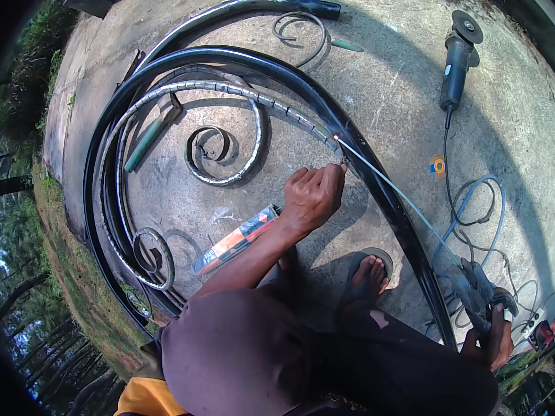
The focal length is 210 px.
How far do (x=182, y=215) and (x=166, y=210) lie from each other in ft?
0.20

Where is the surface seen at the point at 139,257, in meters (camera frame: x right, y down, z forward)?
(-0.397, 0.140, 0.506)

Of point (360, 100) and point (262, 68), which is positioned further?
point (360, 100)

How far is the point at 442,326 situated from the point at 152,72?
1014 millimetres

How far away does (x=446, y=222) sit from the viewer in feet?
1.34

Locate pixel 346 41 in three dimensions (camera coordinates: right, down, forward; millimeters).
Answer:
(145, -378, 354)

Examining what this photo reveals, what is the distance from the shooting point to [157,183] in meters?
0.54

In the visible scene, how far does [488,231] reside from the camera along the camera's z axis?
0.39m

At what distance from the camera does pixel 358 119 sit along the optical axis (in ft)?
1.31

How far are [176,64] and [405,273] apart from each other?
0.76 meters

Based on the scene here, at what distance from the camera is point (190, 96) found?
46.2cm

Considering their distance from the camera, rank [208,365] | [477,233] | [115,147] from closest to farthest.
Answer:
[208,365] → [477,233] → [115,147]

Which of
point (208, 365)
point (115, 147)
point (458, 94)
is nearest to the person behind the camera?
point (208, 365)

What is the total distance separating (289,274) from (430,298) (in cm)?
35.3

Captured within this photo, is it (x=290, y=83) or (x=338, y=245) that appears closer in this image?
(x=290, y=83)

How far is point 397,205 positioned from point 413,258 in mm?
126

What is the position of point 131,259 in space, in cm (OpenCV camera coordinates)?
(-50.9, 17.9, 59.5)

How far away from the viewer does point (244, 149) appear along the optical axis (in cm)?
46.7

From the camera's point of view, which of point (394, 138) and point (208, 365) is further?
point (394, 138)

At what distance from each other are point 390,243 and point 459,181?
0.24 meters

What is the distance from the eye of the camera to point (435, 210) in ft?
1.35

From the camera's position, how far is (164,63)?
1.172 feet

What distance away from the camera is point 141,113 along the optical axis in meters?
0.50
